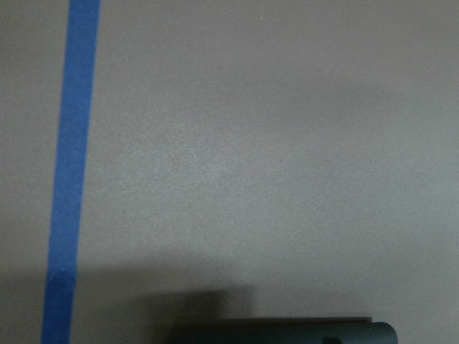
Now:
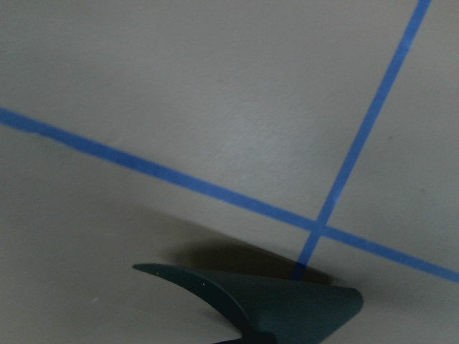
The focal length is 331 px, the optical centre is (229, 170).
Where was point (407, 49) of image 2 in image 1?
[66, 278]
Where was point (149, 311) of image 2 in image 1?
out of view
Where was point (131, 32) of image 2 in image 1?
out of view
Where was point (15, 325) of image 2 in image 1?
out of view
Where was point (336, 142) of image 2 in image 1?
out of view
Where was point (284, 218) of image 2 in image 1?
out of view
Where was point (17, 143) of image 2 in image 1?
out of view
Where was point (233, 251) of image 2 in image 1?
out of view
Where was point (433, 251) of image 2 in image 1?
out of view
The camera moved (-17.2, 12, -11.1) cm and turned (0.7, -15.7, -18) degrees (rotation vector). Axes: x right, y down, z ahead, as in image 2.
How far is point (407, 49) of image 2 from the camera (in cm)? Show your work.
Same point in image 1: (66, 278)
Lens distortion: small
Without the rotation = (66, 278) rotated by (-0.7, 15.7, 18) degrees = (143, 234)
Parallax in x = 143 - 407 = -264 px
Pixels from centre = 143 - 229 = -86 px
Depth = (focal length * move right - pixels from centre * move ahead) / parallax = (331 * (-17.2) - (-86) * (-11.1)) / (-264) = (-5693.2 - 954.6) / (-264) = -6647.8 / (-264) = 25.2 cm
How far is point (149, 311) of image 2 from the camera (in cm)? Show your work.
Same point in image 1: out of view, so can't triangulate
Depth by eye ≈ 26.0 cm
